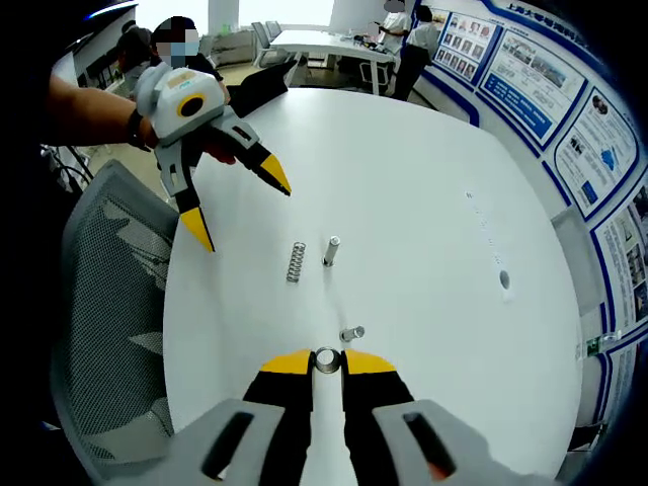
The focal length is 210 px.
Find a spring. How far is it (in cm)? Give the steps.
Pixel: (300, 247)
Endpoints: (291, 282), (300, 242)
Apparent size = √((300 − 291)² + (282 − 242)²) = 41 px
Actual size ≈ 5.6 cm
Depth = focal length × actual size / apparent size = 210 × 5.6 / 41 = 28.7 cm
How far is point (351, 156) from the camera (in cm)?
40.0
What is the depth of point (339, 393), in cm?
21.3
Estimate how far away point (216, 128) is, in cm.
17.7
